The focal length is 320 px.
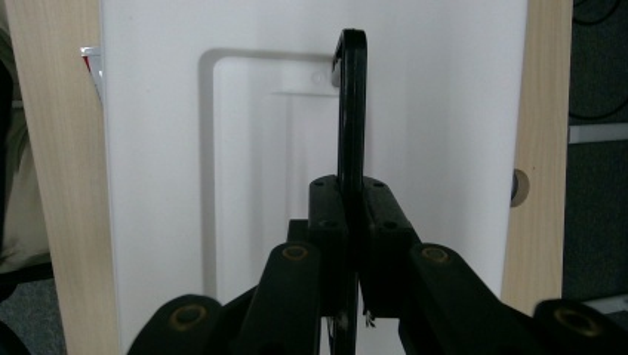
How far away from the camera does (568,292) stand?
134.7 centimetres

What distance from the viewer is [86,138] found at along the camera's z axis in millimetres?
292

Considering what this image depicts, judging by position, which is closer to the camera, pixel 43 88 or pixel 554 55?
pixel 43 88

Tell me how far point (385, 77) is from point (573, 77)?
151.3 cm

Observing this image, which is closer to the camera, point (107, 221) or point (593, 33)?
point (107, 221)

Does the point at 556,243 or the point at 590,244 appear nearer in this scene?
the point at 556,243

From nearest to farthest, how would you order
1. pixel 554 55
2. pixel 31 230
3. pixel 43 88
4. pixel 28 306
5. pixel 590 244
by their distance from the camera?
pixel 43 88 < pixel 31 230 < pixel 554 55 < pixel 28 306 < pixel 590 244

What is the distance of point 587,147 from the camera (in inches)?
50.03

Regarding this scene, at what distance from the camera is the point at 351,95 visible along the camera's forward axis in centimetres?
8.7

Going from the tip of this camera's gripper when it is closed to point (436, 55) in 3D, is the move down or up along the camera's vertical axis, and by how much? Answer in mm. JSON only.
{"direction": "up", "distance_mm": 62}

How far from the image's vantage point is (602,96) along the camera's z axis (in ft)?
4.183

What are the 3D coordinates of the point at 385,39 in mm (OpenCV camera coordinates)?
(31, -58, 134)

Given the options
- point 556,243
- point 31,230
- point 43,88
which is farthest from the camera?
point 556,243

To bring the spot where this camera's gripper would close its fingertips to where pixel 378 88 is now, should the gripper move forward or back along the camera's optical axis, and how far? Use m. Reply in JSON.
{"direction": "forward", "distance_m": 0.025}

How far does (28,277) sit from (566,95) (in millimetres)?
766

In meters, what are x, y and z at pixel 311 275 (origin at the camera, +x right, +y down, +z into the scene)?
(0.000, 0.020, 0.064)

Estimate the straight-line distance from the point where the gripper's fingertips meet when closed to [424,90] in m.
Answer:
0.069

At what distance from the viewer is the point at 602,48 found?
4.082ft

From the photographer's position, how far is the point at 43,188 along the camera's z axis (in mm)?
288

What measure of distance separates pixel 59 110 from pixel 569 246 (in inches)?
66.36

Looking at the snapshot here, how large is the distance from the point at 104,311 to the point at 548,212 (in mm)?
548

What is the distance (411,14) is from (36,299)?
1.146 metres

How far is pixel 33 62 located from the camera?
27.6 centimetres

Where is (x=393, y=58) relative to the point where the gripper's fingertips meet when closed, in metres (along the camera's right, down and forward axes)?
(0.025, -0.059, 0.024)

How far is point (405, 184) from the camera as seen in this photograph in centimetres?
15.1

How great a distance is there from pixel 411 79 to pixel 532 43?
0.364 m

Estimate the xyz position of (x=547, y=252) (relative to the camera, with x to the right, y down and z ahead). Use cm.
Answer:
(32.7, 10.3, 44.5)
